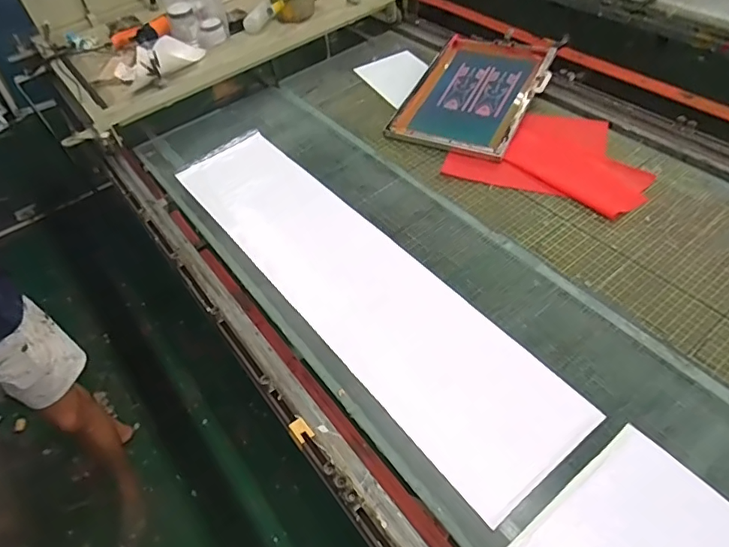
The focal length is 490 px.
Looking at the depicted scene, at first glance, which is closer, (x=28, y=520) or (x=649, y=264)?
(x=649, y=264)

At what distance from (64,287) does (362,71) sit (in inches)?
65.76

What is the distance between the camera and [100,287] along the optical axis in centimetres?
226.8

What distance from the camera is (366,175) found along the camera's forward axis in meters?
1.501

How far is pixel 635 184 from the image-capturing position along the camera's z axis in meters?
1.346

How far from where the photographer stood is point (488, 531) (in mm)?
853

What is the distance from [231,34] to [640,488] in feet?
6.313

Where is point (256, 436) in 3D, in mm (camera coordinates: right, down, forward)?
(-381, 572, 1730)

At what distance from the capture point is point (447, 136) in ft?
5.192

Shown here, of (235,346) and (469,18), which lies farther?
(469,18)

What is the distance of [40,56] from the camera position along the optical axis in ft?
6.387

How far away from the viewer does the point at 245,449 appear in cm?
170.8

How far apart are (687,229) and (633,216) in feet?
0.414

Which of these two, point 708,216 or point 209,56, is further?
point 209,56

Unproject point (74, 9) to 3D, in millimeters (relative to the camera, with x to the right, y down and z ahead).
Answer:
(-1190, -1084, 2016)

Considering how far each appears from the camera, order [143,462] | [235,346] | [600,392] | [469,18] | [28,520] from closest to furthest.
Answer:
[600,392] → [235,346] → [28,520] → [143,462] → [469,18]

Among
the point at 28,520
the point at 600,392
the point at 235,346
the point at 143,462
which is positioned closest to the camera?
the point at 600,392

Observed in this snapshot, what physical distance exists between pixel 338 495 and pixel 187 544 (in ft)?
3.182

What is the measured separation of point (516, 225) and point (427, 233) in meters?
0.238

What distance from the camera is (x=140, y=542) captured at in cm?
158.1

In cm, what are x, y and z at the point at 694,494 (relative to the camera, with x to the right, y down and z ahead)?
(56.9, 38.0, 84.8)

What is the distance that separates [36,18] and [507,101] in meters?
1.879

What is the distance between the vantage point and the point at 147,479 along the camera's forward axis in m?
1.709
